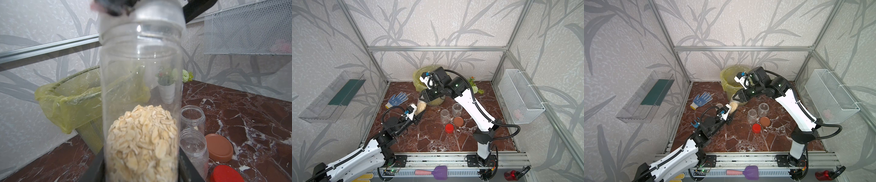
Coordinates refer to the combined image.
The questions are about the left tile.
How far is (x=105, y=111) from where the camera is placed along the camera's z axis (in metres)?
0.065

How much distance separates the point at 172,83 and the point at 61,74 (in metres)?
0.575

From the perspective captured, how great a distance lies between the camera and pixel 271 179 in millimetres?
273

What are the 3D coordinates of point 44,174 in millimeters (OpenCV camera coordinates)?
(-379, 292, 398)

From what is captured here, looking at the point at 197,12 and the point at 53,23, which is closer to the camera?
the point at 197,12

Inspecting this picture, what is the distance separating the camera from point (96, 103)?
7.98 inches

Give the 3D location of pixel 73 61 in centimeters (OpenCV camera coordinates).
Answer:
(-33.5, -12.7, 48.8)

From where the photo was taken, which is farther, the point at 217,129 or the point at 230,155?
the point at 217,129

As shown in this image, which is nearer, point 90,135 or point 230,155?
point 90,135

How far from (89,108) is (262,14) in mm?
718

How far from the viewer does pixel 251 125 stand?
15.89 inches

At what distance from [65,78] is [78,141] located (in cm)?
30.7

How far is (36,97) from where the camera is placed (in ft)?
0.780

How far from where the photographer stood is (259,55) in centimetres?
51.7

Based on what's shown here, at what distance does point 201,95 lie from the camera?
2.019 feet

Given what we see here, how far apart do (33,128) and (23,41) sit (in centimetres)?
33.4

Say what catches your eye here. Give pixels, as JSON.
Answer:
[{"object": "lid", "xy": [158, 13]}]

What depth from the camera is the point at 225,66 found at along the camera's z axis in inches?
25.26
